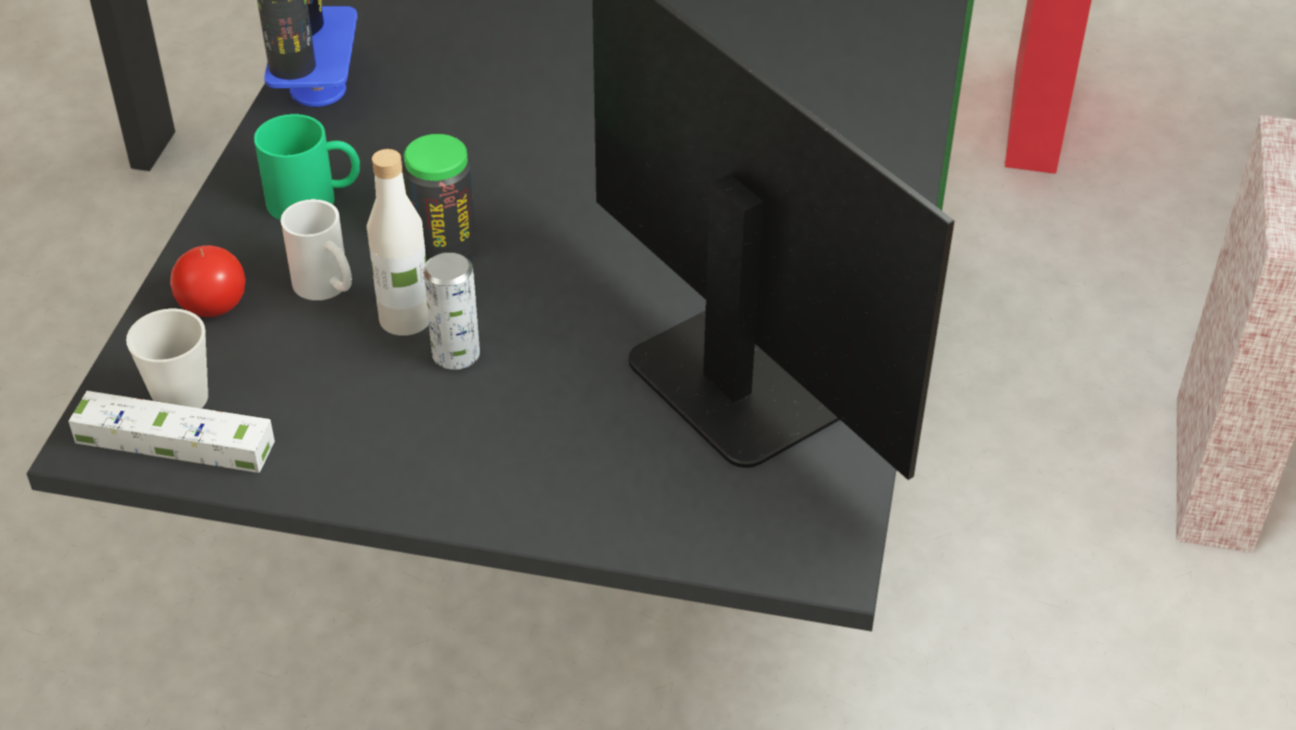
**Question:** What's the distance to the cup at [171, 357] from the camera position (metres)? Format: JSON
**Answer:** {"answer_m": 2.00}

**Question:** How distant is the mug at [298, 162] from the point at [49, 210] (metres)? Format: JSON
**Answer:** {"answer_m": 1.46}

**Question:** Which of the point at [49, 210] or the jar at [442, 194] is the shorter distance from the camera? Format: JSON
**Answer:** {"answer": "jar at [442, 194]"}

**Question:** Say the depth of the point at [816, 344]. Measure in metres. Format: JSON
**Answer:** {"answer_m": 1.85}

**Question:** Give me the depth of the mug at [298, 162]. Measure in metres. Format: JSON
**Answer:** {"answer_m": 2.16}

**Question:** What distance is the point at [118, 660] from the camera at (metres)? Format: JSON
**Answer:** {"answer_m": 2.70}

**Question:** distance from camera to the point at [314, 305] (metres)? Format: JSON
**Answer:** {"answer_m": 2.12}

**Question:** Tell me the distance between the camera and the point at [213, 410]. Measure in metres. Format: JSON
**Answer:** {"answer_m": 1.95}

